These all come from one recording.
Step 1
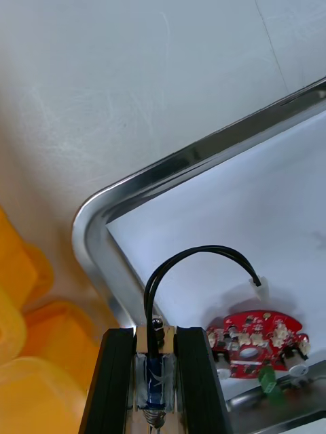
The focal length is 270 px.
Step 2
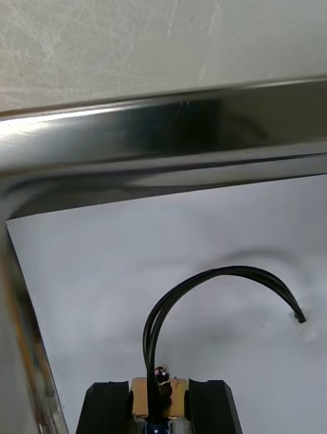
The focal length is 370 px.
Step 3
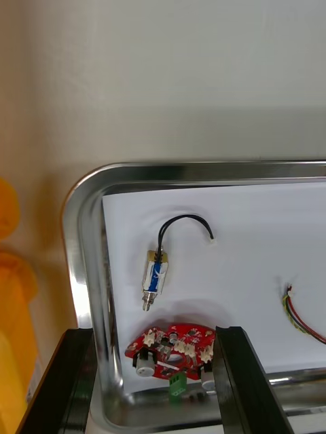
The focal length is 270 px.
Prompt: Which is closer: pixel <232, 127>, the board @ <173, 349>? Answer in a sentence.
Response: Pixel <232, 127> is the nearer one.

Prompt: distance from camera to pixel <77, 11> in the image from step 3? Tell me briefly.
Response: Around 5.7 in.

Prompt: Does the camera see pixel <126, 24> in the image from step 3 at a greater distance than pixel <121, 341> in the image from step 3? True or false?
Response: False

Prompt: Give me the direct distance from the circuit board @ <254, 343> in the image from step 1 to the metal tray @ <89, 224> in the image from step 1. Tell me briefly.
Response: Close to 6.5 in.

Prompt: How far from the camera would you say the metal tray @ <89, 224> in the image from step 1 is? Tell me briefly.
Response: Depth: 6.9 in.

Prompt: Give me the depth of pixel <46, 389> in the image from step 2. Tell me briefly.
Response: Roughly 4.7 in from the viewpoint.

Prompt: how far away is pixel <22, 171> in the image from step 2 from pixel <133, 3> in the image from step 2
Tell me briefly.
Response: Best guess: 2.1 in.

